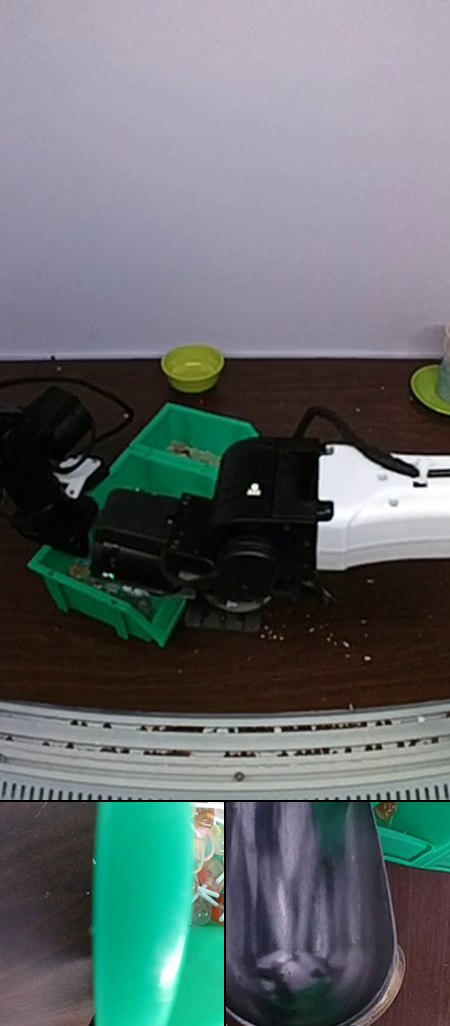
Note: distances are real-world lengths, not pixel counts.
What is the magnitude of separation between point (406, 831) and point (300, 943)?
213 mm

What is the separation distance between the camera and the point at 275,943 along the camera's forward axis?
93 millimetres

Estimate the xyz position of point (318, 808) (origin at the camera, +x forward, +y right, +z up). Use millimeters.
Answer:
(105, -6, 31)

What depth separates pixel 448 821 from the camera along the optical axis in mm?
259

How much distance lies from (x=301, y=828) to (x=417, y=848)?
175 millimetres

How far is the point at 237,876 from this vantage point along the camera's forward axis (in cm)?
9.7

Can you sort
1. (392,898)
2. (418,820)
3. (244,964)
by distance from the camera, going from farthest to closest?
(392,898)
(418,820)
(244,964)

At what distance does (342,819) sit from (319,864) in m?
0.017

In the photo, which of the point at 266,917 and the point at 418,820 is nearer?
the point at 266,917

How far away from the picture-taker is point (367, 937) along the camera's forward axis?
100 millimetres

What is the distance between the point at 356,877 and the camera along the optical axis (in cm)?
10.3

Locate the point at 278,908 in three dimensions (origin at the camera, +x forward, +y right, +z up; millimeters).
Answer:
(95, -16, 1)

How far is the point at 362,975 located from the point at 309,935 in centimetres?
1.8

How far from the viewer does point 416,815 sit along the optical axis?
27.8 cm

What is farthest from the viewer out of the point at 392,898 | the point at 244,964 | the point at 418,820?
the point at 392,898

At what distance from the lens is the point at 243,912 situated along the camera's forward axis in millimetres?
94

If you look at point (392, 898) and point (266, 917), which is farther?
point (392, 898)

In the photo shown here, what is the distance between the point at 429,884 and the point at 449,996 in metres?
0.211

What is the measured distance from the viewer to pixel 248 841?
0.326 feet

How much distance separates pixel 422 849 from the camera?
265 mm

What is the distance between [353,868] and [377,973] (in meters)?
0.030

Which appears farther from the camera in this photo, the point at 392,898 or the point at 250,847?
the point at 392,898

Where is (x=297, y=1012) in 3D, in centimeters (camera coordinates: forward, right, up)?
(9.1, -1.0, -2.5)
